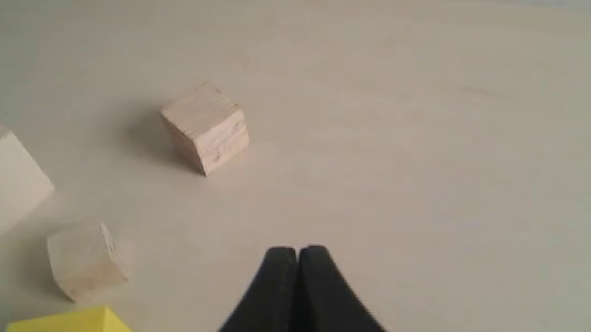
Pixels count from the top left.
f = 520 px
(1) Along the tool's pointing axis, how far past the tip is the large pale wood cube @ (x=0, y=182)? A rough figure will do.
Solution: approx. 0.26 metres
(2) remaining fingertip advance to the small pale wood cube @ (x=206, y=123)? A rough figure will do.
Solution: approx. 0.30 metres
(3) gripper has to go left to reach the small pale wood cube @ (x=206, y=123)?
Solution: yes
(4) Relative to the hand, does the large pale wood cube @ (x=0, y=182) fall on the left or right?
Solution: left
